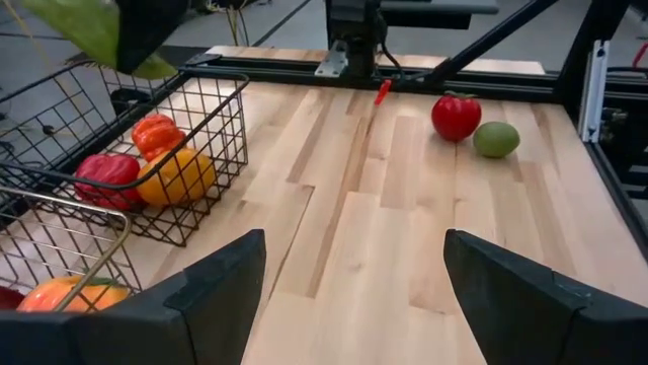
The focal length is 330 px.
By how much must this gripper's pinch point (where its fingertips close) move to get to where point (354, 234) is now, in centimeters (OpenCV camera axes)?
(2.2, 3.7, 26.4)

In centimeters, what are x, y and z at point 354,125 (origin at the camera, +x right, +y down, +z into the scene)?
(4.6, -9.9, 54.1)

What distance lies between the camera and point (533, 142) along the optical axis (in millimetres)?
483

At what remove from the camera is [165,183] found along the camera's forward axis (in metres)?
0.37

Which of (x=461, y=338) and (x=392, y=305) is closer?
(x=461, y=338)

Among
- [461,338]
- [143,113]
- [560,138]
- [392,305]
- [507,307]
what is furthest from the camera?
[143,113]

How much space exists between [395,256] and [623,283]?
21.7cm

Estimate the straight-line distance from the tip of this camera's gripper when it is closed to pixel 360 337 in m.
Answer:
0.21

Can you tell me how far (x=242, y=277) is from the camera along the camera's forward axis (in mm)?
84

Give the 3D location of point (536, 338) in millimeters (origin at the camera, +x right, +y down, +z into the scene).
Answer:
(43, 31, 67)

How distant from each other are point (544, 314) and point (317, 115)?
0.53m

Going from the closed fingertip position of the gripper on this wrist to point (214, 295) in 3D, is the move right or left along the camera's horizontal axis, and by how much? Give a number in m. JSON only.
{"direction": "left", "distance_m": 0.034}

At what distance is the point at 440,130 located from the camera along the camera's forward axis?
0.48 metres

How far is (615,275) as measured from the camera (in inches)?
12.55

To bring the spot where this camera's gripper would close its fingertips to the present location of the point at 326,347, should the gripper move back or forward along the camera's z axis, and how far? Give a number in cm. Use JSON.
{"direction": "forward", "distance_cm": 17.5}

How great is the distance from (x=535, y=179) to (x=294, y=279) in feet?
1.09

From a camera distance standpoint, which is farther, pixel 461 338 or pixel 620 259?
pixel 620 259

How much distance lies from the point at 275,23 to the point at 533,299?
373.8 centimetres

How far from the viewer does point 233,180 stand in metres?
0.45

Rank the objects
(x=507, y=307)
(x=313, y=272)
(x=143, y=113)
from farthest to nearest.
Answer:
(x=143, y=113), (x=313, y=272), (x=507, y=307)

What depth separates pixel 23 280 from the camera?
0.35 meters

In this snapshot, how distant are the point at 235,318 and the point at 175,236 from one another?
340 millimetres

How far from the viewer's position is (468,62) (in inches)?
22.10

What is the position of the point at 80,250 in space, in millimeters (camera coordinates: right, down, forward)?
(-280, 74, 369)

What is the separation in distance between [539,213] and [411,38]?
7.810 feet

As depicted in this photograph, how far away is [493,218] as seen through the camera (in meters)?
0.38
